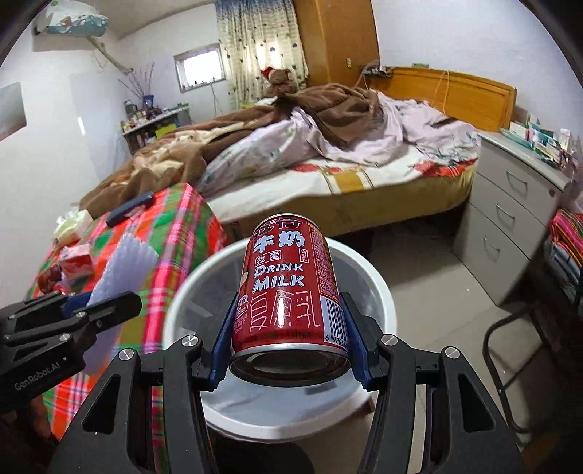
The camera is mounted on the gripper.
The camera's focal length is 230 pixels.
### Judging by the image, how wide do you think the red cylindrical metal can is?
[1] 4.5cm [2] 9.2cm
[1] 4.5cm

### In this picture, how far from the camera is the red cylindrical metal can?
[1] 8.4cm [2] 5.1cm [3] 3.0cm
[1] 8.4cm

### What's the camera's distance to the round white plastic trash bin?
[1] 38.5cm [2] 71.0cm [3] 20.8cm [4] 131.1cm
[3] 20.8cm

